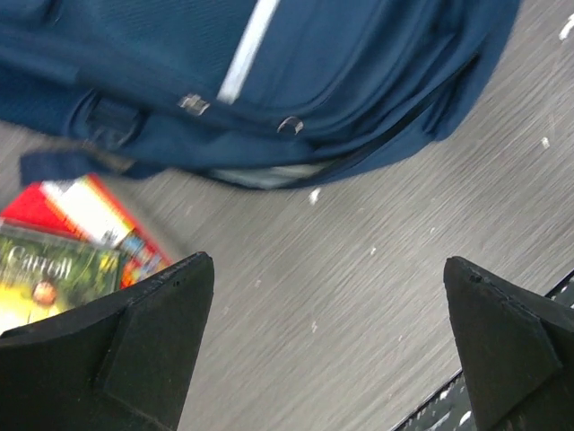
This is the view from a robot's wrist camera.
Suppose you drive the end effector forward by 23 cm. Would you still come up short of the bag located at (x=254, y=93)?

No.

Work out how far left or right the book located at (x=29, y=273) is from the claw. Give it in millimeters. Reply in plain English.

The off-center distance of the book located at (x=29, y=273) from the gripper centerline is 212 mm to the left.

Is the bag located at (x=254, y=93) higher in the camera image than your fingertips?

Yes.

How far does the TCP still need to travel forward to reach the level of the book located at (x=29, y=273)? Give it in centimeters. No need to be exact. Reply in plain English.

Measured along the approach axis, the fingertips are short of the book located at (x=29, y=273) by 6 cm.

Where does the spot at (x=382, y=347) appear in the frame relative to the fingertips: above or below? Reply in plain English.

In the frame, the spot at (x=382, y=347) is below the fingertips.

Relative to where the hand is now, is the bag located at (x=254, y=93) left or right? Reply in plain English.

Compared with the jaws, the bag located at (x=254, y=93) is off to the left.

